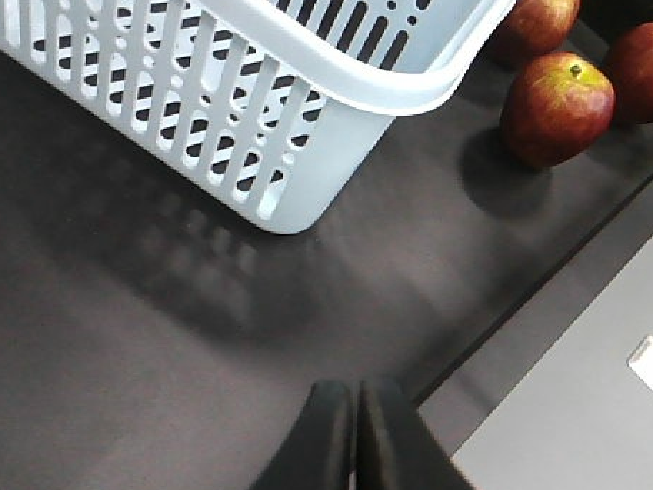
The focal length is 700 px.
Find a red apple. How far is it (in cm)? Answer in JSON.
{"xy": [559, 109], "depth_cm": 47.9}
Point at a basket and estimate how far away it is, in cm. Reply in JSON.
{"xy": [282, 19], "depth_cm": 27.6}
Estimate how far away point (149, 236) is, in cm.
37.3
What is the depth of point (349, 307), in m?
0.400
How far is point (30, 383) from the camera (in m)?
0.308
